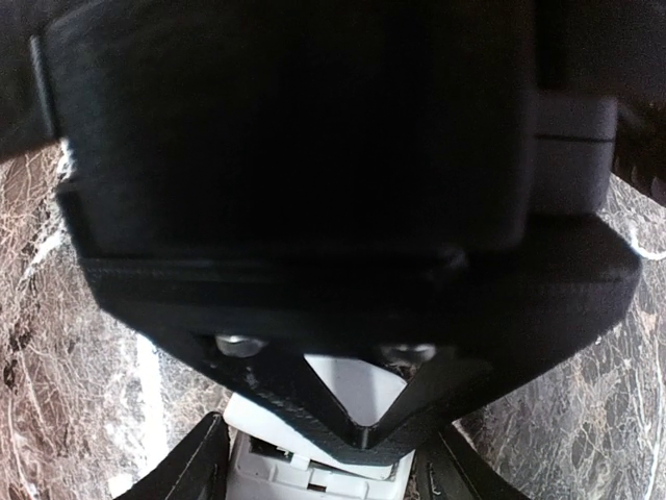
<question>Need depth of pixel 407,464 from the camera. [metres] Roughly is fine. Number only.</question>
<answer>0.09</answer>
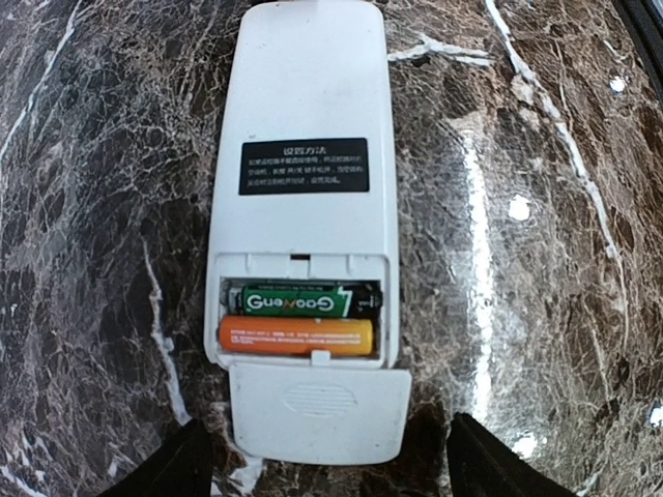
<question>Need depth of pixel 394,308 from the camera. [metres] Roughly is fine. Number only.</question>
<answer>0.09</answer>
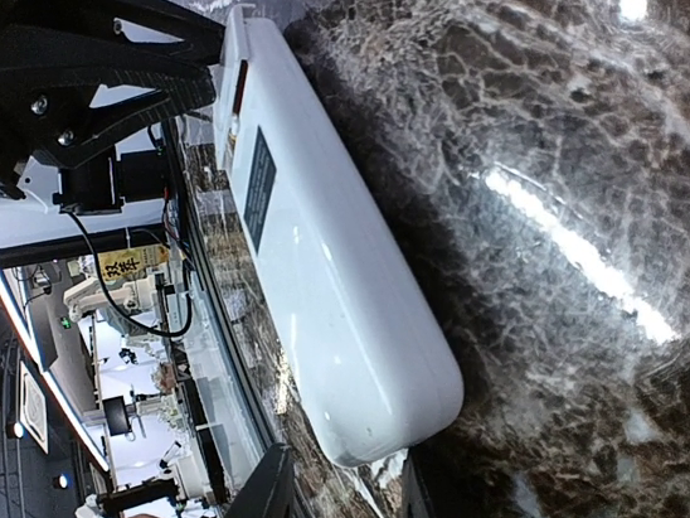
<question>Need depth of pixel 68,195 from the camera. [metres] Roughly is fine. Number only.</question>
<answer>0.40</answer>
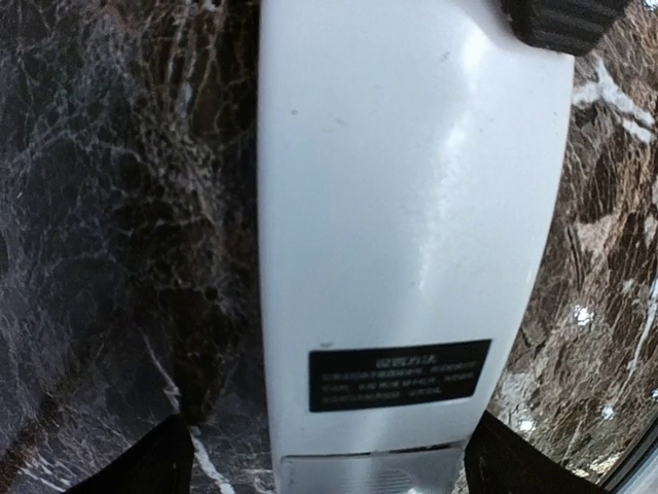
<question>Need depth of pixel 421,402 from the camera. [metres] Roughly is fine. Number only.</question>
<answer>0.07</answer>
